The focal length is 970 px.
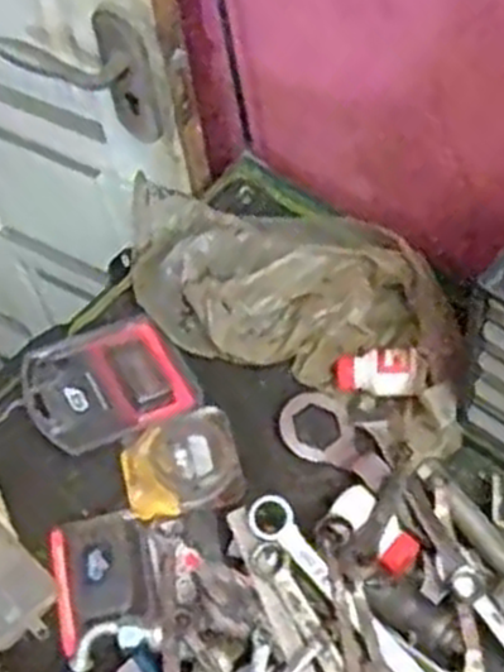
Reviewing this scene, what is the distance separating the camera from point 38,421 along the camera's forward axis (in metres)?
0.822

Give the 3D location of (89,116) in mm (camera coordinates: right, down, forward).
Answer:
(-170, -228, 1005)

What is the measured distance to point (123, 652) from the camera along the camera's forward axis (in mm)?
711

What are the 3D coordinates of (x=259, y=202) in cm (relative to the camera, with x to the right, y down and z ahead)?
(0.7, -13.1, 94.6)

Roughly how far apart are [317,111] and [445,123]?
126 millimetres

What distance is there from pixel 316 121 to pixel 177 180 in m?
0.165

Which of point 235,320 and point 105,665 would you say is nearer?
point 105,665

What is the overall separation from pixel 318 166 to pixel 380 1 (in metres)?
0.219

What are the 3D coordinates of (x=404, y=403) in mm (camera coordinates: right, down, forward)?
(126, 56, 798)

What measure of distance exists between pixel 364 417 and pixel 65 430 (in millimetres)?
249

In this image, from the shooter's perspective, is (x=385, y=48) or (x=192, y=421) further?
(x=192, y=421)

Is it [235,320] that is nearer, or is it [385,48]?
[385,48]

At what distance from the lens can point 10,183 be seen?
1.234 metres

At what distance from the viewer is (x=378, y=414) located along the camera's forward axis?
2.636ft

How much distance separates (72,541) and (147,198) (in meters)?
0.309

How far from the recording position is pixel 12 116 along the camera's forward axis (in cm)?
110.1

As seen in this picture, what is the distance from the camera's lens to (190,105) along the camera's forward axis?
35.67 inches

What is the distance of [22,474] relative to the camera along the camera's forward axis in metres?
0.808

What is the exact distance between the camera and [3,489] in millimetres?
801

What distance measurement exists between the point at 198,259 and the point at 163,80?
16.7 cm

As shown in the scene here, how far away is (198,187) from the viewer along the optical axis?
38.12 inches
